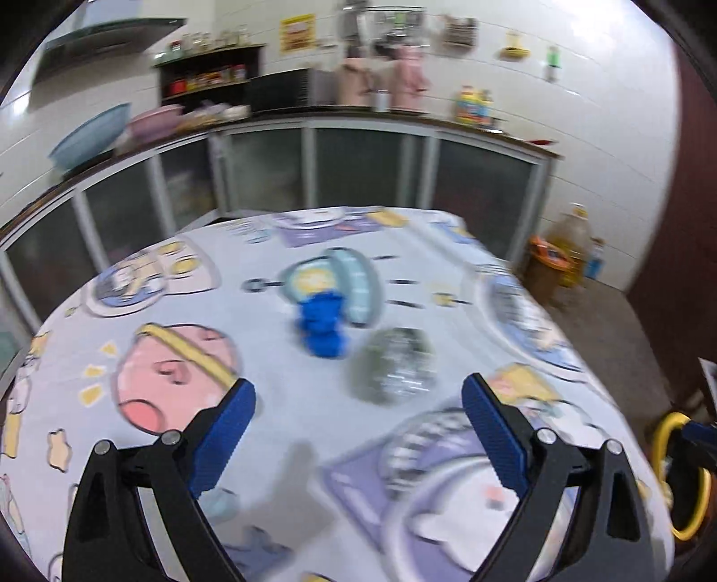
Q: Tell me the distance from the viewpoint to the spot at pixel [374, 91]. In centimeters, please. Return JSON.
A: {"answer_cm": 116.2}
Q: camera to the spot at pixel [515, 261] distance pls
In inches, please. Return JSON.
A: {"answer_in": 44.2}
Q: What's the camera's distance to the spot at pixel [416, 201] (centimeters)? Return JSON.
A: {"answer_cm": 114.8}
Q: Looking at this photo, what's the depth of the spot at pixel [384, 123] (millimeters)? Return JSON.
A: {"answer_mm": 956}
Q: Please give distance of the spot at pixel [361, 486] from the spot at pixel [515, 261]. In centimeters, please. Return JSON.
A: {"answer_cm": 124.4}
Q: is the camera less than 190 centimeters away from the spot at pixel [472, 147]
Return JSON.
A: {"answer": true}
